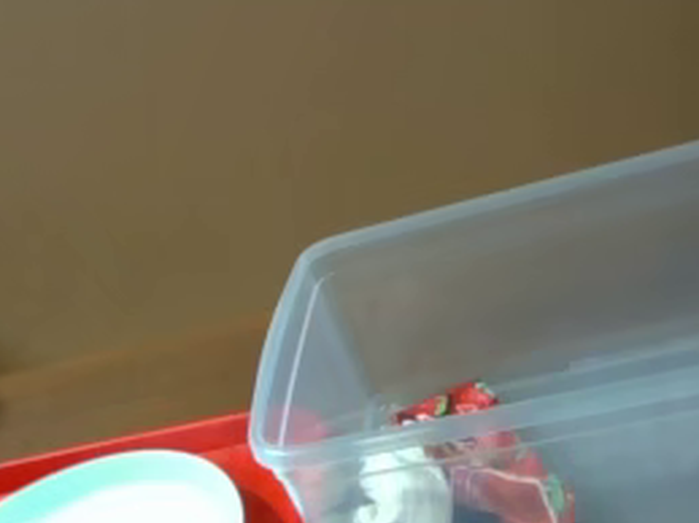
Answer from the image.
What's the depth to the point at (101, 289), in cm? 64.5
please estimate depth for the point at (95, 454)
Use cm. 49.5
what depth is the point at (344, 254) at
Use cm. 42.2
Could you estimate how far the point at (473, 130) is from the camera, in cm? 57.7
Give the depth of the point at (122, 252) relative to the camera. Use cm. 63.1
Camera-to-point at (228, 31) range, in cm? 56.2
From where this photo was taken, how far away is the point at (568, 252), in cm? 42.3
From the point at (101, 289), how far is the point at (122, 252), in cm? 3.7
